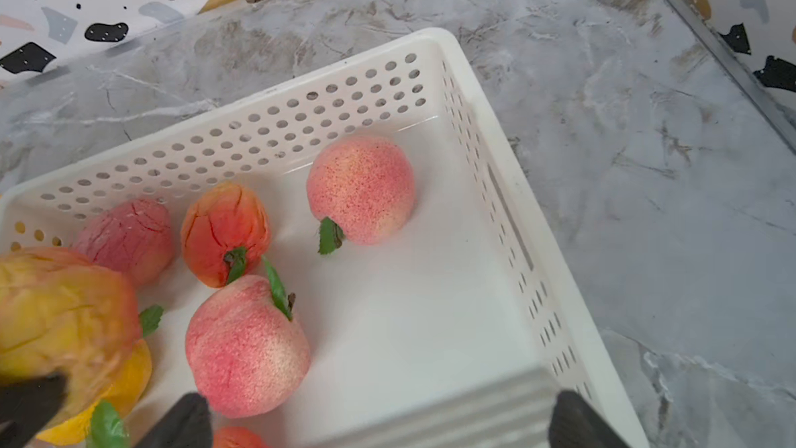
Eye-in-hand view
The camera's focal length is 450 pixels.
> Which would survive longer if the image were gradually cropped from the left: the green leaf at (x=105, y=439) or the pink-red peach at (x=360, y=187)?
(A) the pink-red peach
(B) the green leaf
A
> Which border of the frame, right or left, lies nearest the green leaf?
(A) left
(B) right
A
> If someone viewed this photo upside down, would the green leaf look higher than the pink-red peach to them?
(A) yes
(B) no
A
